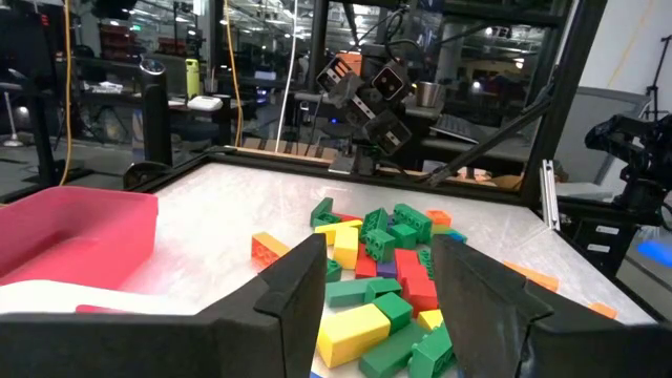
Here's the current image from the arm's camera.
distance camera to point (239, 36): 3.14 meters
distance camera to point (98, 95): 2.00 meters
distance camera to point (9, 176): 2.40 meters
distance camera to point (462, 287): 0.08 meters
distance camera to point (114, 147): 3.22 meters
